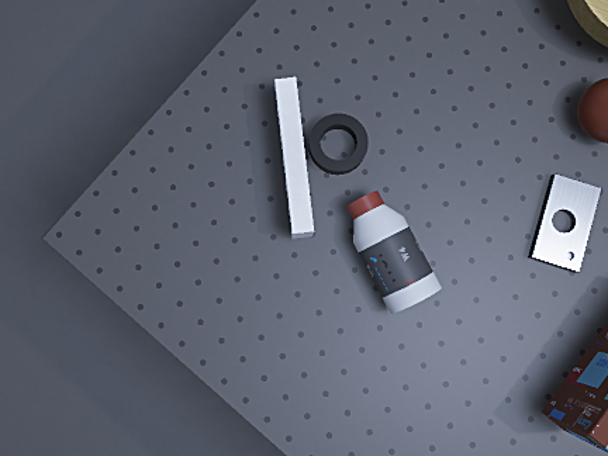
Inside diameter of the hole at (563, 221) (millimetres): 21
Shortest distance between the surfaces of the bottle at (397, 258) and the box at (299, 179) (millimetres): 31
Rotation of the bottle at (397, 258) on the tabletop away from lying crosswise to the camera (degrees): 63
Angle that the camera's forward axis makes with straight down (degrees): 5
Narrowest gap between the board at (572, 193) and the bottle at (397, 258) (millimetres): 86
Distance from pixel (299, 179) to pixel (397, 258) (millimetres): 102
